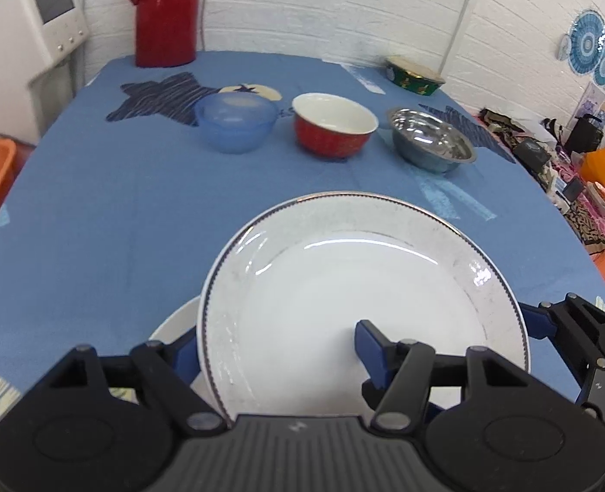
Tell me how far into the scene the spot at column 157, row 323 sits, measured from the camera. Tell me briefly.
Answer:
22.0cm from the camera.
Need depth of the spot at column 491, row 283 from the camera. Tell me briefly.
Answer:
17.4cm or so.
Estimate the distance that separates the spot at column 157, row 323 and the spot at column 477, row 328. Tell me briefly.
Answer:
Looks like 22.0cm.
